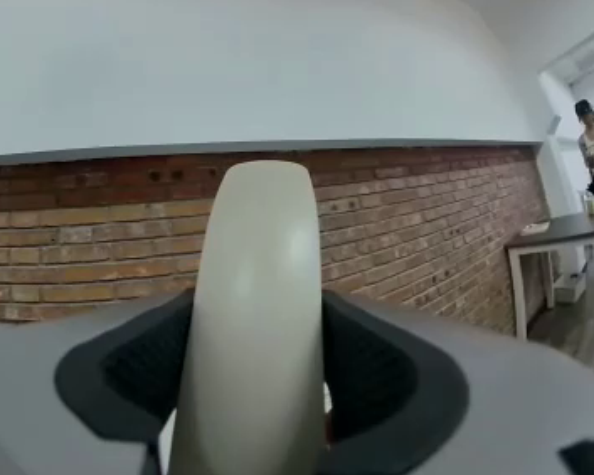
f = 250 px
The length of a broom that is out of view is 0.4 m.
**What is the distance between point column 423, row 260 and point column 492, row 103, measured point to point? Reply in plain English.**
Around 138.8 cm, point to point.

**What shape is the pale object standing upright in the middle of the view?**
It is long and upright with a rounded top.

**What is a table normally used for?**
Putting things on

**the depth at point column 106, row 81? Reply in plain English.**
Roughly 54.3 cm from the viewpoint.

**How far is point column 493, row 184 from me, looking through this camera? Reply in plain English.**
It's roughly 156.9 cm from the lens.

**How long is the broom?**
0.4 m

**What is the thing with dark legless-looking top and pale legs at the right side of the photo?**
A table

